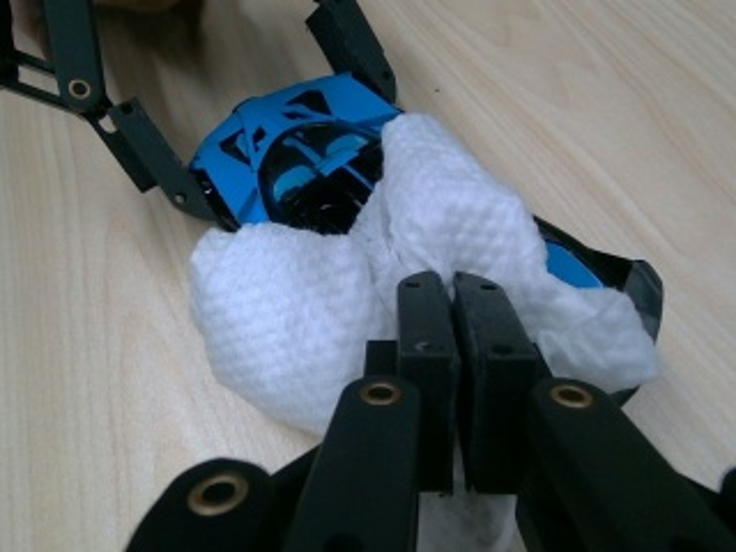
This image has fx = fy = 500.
Question: Could you estimate how far point (300, 334) is from the camera? Use millimeters.
Answer: 94

Question: What distance is the crumpled white wipe seen at (288, 311) from the camera at? Use millimeters.
Answer: 96

